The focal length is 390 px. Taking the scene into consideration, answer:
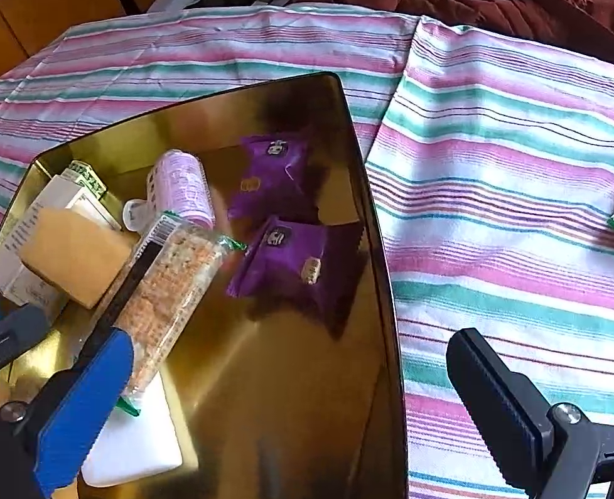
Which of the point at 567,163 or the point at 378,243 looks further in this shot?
the point at 567,163

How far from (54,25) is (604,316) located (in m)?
1.203

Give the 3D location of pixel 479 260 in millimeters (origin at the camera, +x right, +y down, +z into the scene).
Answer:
(98, 7, 205)

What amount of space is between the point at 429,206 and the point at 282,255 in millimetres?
102

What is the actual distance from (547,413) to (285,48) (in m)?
0.384

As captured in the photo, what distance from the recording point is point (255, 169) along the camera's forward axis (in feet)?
0.759

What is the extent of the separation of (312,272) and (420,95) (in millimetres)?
197

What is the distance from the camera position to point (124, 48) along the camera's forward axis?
0.462 metres

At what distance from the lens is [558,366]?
0.167 m

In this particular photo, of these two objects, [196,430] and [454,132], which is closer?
[196,430]

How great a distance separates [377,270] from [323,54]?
26.3cm

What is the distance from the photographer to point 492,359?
92 millimetres

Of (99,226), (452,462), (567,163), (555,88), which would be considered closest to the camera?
(452,462)

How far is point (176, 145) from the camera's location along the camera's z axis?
287mm

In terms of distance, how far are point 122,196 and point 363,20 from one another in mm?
305

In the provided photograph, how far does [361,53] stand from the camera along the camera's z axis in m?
0.326

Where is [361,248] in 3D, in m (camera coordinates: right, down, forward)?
(0.029, 0.000, 0.203)

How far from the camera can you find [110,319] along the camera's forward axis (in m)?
0.176

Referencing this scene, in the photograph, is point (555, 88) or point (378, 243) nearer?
point (378, 243)

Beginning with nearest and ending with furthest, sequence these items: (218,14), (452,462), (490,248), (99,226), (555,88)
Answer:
(452,462) < (99,226) < (490,248) < (555,88) < (218,14)

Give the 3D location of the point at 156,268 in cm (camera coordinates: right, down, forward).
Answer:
(-7.6, 1.1, 18.7)

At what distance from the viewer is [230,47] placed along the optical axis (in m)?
0.375

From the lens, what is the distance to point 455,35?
337 mm
